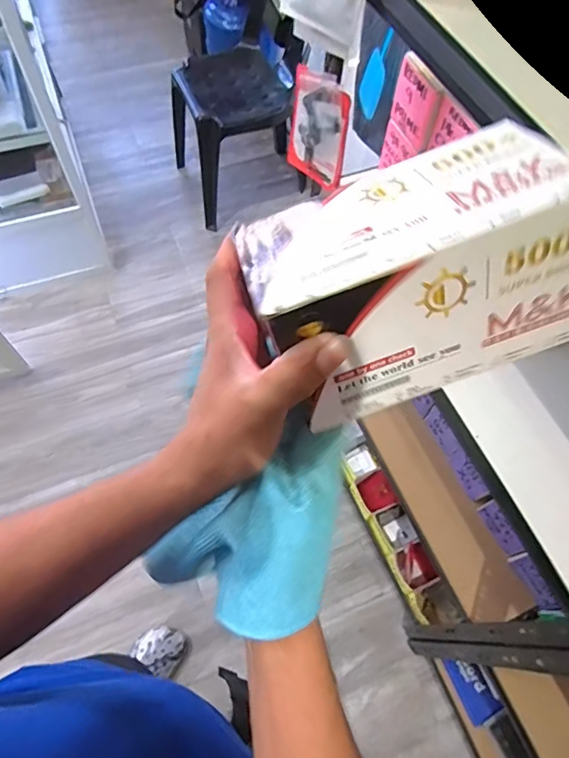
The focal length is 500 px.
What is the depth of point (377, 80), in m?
1.198
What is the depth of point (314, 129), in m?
0.704
